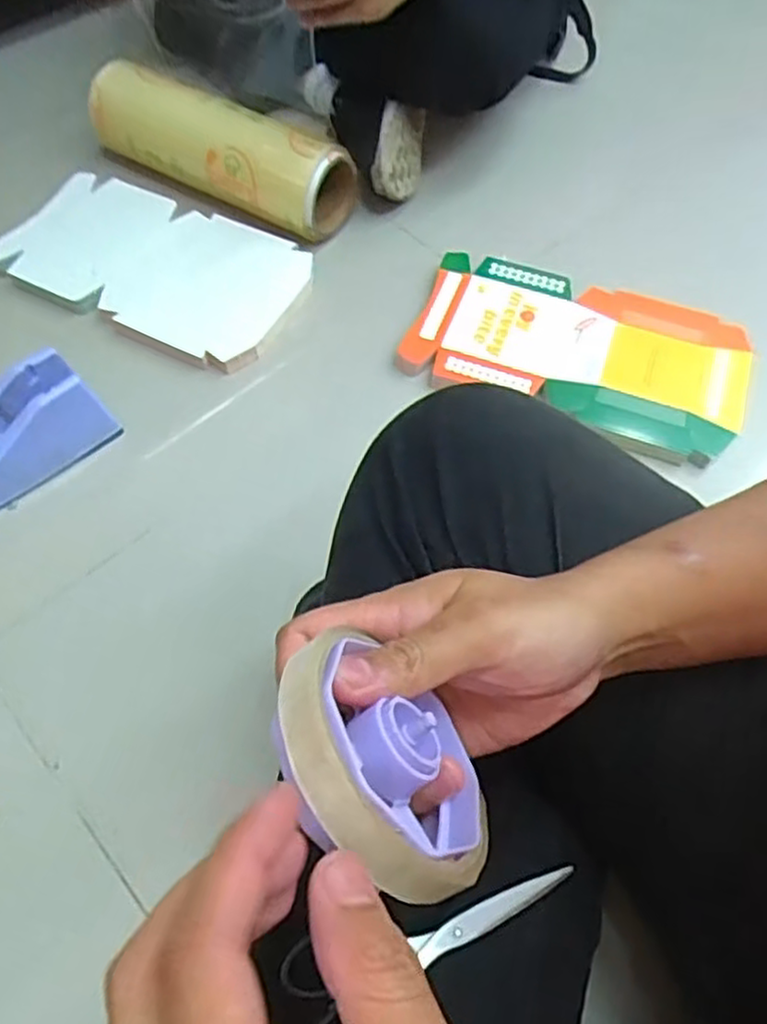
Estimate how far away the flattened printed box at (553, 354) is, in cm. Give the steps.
Edge pixels: (423, 307), (746, 406)
Actual size ~ 33.4 cm
Apparent size = sqrt((746 - 423)**2 + (406 - 307)**2) = 338 px
Focal length ~ 710 px
Distance from the camera = focal length * actual size / apparent size = 710 * 33.4 / 338 = 70.2 cm
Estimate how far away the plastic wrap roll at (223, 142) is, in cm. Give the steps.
Edge pixels: (90, 85), (353, 208)
Actual size ~ 32.2 cm
Apparent size = sqrt((353 - 90)**2 + (208 - 85)**2) = 290 px
Distance from the camera = focal length * actual size / apparent size = 710 * 32.2 / 290 = 78.8 cm
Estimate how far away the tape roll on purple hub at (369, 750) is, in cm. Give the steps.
Edge pixels: (317, 635), (438, 903)
Actual size ~ 9.2 cm
Apparent size = sqrt((438 - 317)**2 + (903 - 635)**2) = 294 px
Distance from the camera = focal length * actual size / apparent size = 710 * 9.2 / 294 = 22.2 cm
